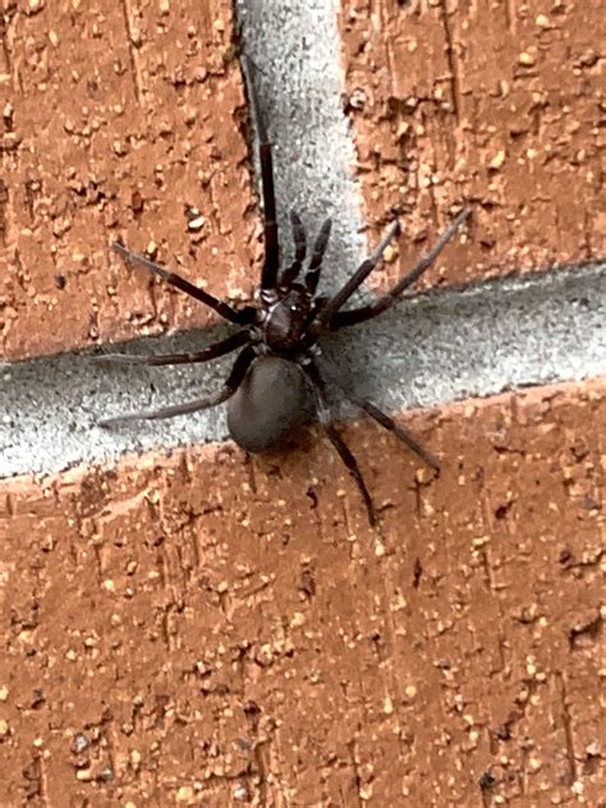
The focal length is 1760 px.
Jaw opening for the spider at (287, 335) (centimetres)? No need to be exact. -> The estimated width of the spider at (287, 335) is 4 cm.
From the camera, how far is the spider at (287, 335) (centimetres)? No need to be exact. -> The estimated depth of the spider at (287, 335) from the camera is 19 cm.
